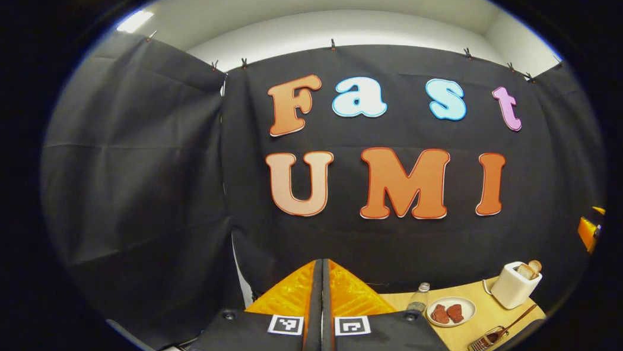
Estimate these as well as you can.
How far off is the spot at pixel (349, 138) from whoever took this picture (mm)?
756
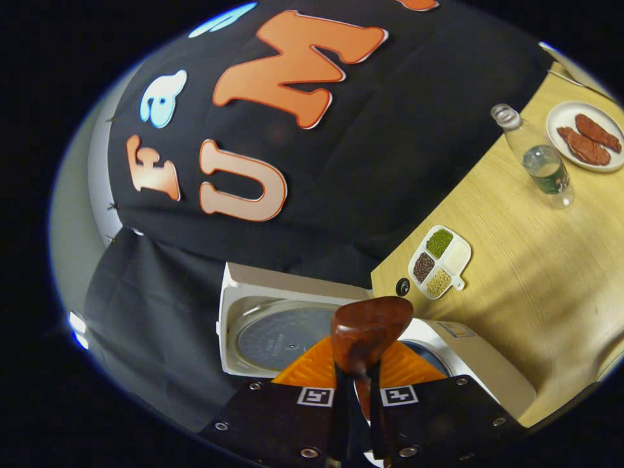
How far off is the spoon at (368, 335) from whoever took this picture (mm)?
73
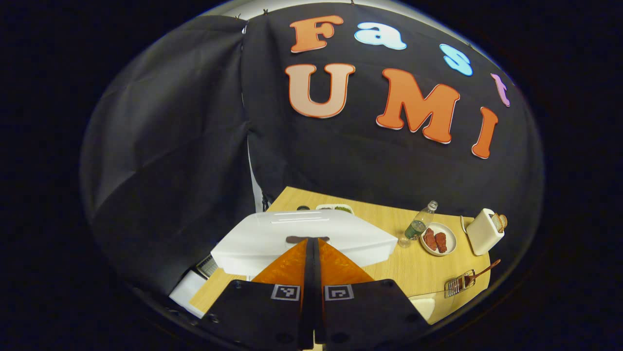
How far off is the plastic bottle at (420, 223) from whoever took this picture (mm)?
369
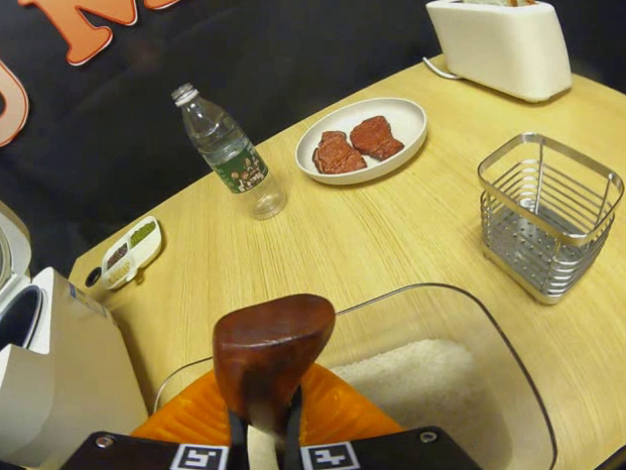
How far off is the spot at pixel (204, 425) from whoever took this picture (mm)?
80
